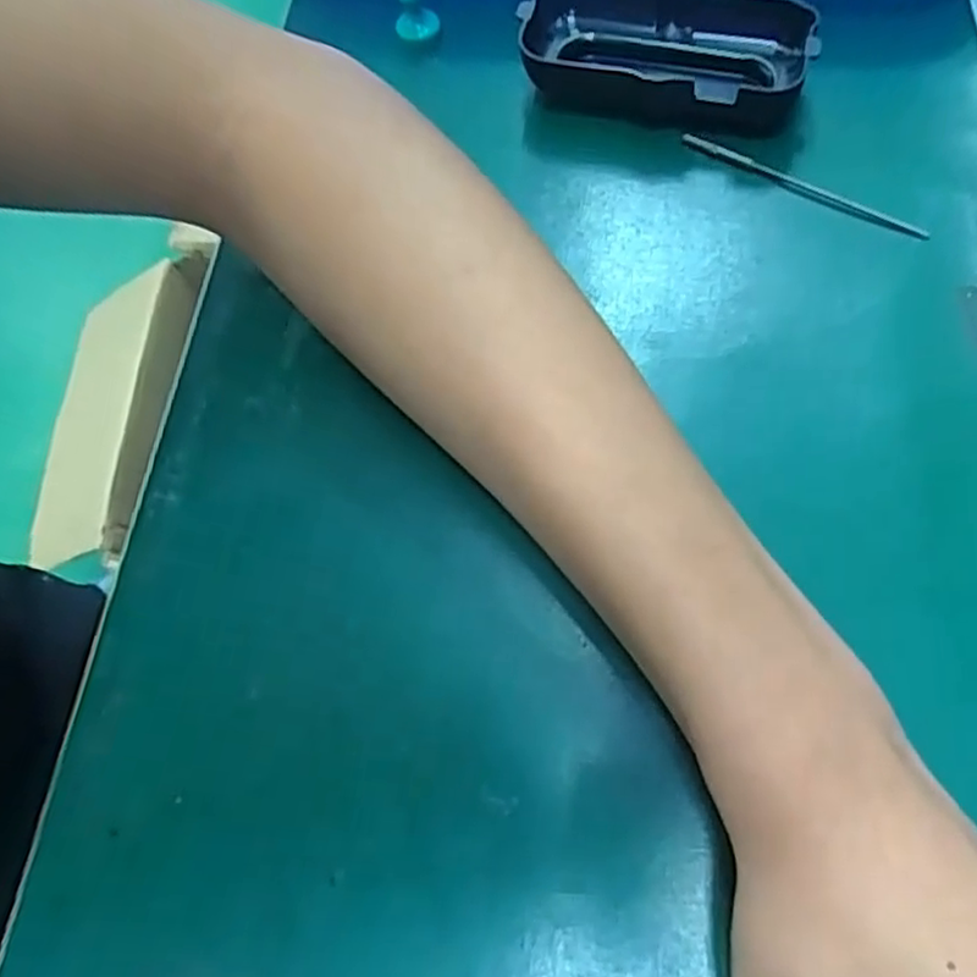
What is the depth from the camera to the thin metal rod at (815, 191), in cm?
28.8
